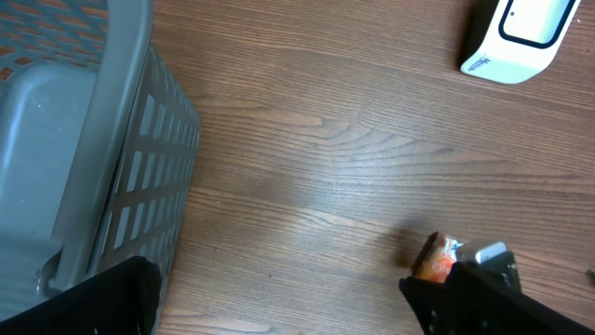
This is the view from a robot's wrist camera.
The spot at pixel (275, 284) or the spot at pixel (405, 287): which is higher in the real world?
the spot at pixel (405, 287)
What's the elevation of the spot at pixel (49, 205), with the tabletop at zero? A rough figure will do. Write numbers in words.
one inch
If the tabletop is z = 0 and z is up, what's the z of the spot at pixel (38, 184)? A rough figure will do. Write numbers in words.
one inch
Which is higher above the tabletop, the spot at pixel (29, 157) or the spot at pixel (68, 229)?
the spot at pixel (68, 229)
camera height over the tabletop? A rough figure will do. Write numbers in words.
sixteen inches
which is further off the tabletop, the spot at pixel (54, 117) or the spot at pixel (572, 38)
the spot at pixel (54, 117)
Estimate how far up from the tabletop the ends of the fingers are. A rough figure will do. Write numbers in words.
twelve inches
